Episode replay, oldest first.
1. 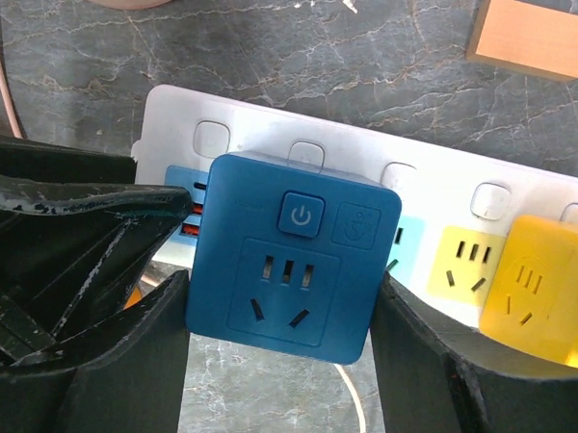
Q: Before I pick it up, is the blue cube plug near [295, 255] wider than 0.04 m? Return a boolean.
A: true
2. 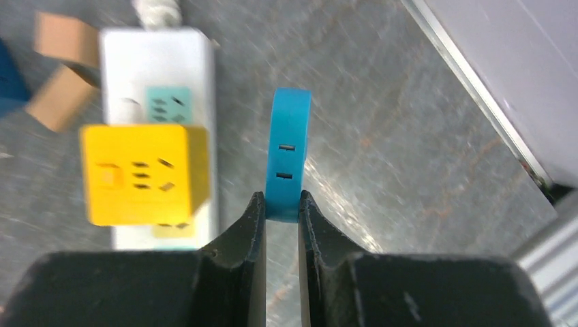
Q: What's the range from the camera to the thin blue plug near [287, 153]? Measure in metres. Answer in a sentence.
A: As far as I can tell, the thin blue plug near [287, 153] is 0.126 m from the camera.
